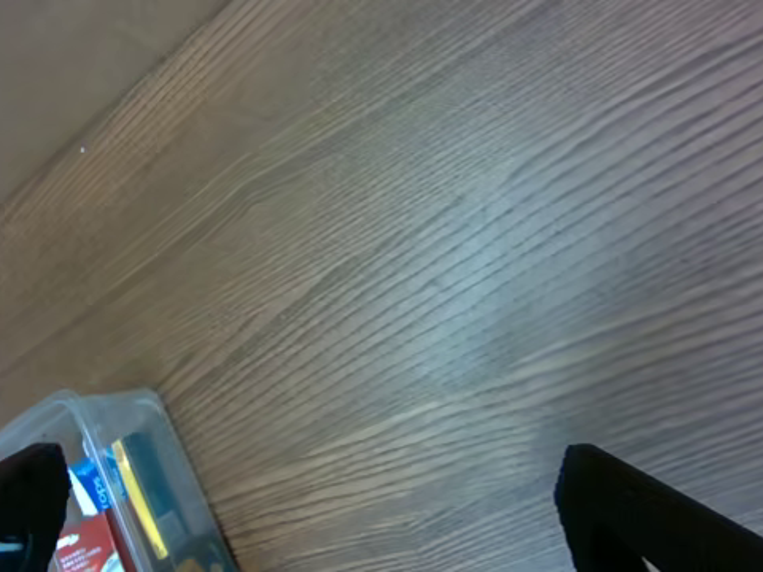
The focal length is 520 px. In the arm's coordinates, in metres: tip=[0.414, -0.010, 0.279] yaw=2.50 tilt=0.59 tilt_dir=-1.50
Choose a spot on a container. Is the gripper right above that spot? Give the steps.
Container: at (110, 428)
Where the gripper would land: (474, 338)
Gap right in the picture ≈ -0.276 m
Gap up in the picture ≈ -0.080 m
Picture right, in the arm's axes = (cos(yaw), sin(yaw)) = (cos(2.50), sin(2.50)) = (-0.801, 0.598)
Picture up, in the arm's axes = (-sin(yaw), cos(yaw)) = (-0.598, -0.801)
Move = gap right × picture right + gap up × picture up = -0.276 × (-0.801, 0.598) + (-0.080) × (-0.598, -0.801) = (0.269, -0.101) m
New position = tip + move = (0.414, -0.010) + (0.269, -0.101) = (0.683, -0.111) m
Length of the move = √(0.269² + (-0.101)²) = 0.287 m
Lined up (within 0.02 m)? 0.287 ≥ 0.02, so no
